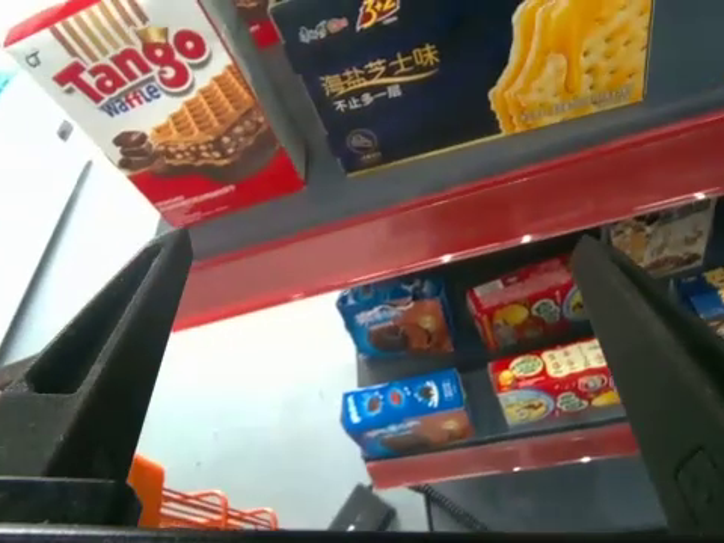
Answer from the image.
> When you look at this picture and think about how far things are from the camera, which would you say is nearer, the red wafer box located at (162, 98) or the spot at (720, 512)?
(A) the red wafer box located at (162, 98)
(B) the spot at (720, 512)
B
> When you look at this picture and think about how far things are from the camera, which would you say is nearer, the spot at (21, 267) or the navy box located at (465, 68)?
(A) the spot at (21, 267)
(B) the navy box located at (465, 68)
B
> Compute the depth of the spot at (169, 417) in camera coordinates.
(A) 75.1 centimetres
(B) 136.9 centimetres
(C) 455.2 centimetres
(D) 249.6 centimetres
B
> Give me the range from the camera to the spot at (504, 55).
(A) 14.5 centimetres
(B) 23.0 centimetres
B
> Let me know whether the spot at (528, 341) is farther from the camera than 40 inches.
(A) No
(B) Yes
A
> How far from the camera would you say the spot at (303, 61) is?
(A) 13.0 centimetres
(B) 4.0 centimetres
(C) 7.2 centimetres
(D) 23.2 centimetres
D
